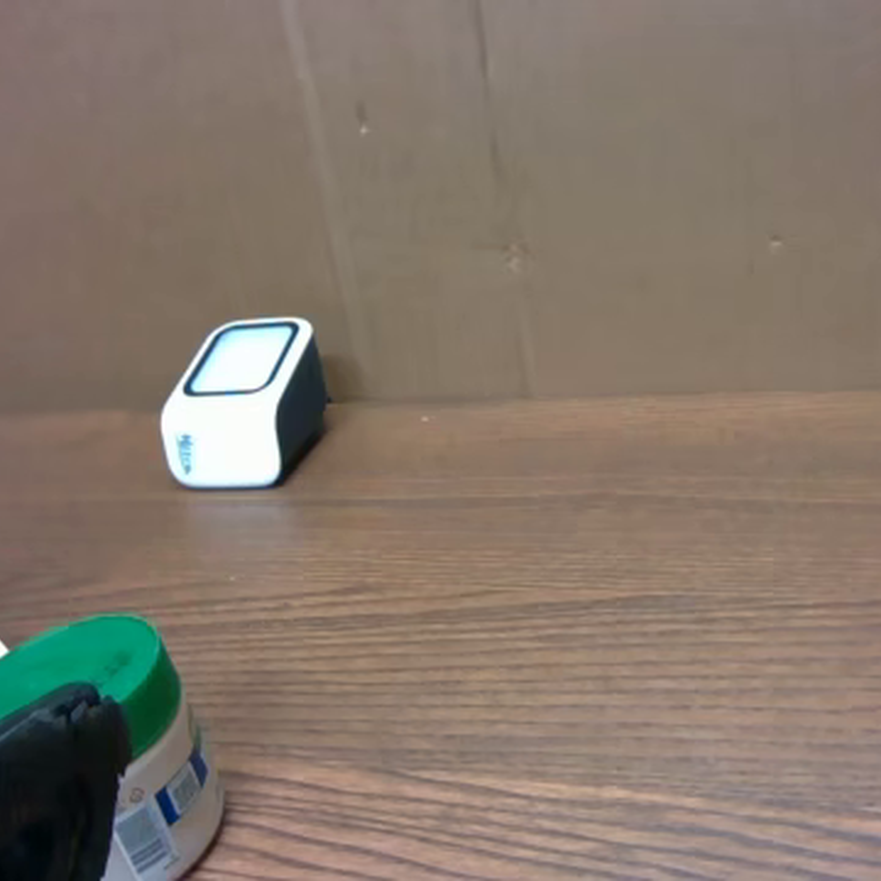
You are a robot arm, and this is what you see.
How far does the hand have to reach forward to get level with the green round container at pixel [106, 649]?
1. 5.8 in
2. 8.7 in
1.

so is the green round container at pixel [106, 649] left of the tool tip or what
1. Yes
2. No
1.

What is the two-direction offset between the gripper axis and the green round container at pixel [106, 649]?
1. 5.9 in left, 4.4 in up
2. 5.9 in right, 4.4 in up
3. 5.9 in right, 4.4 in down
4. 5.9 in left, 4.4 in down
4.

